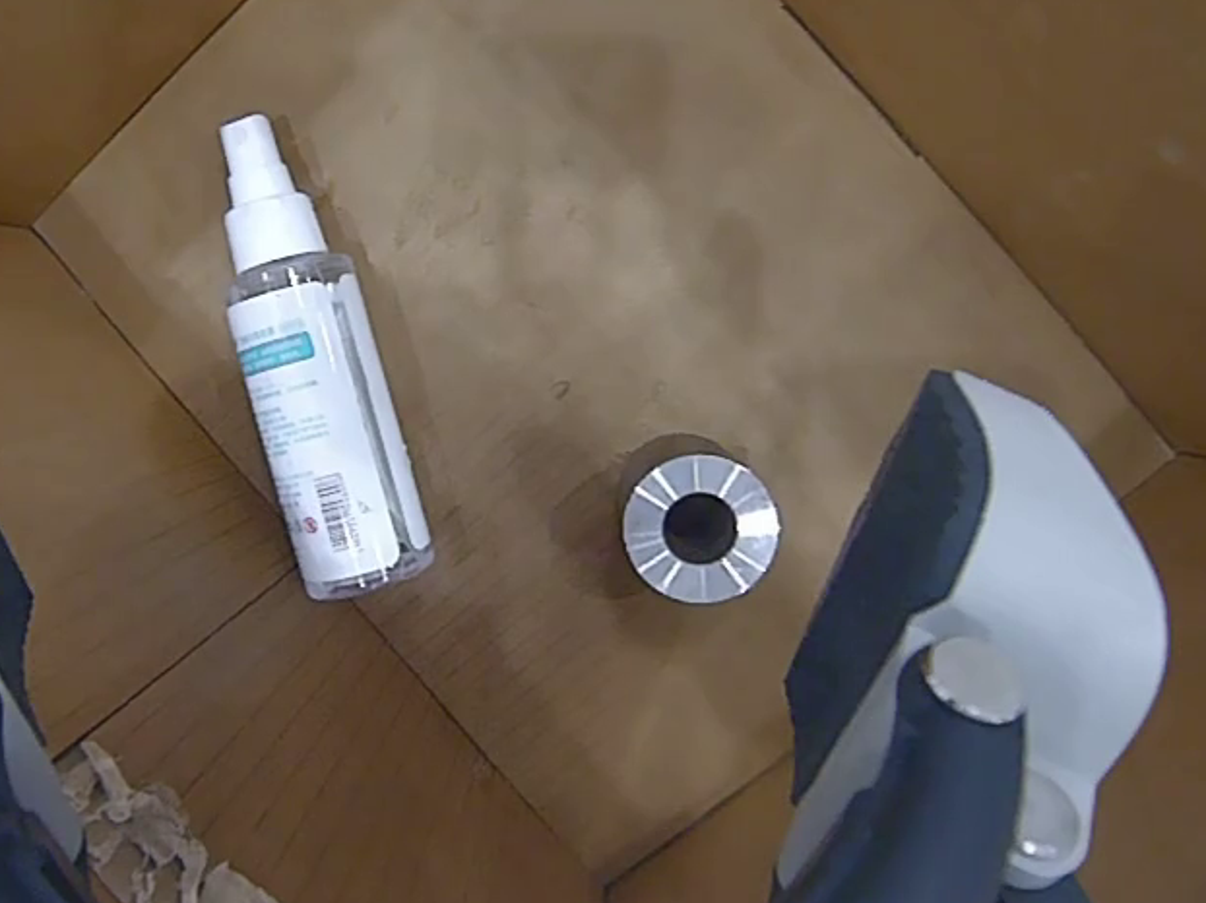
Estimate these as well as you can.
- If this photo were mirrored left-to-right, would the spray bottle at (x=315, y=378) appear on the right or left of the grey metal spool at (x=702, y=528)?
- right
- If you extend the line from the grey metal spool through the spray bottle at (x=315, y=378) beyond the spray bottle at (x=315, y=378), does it keep heading right or left horizontally?
- left
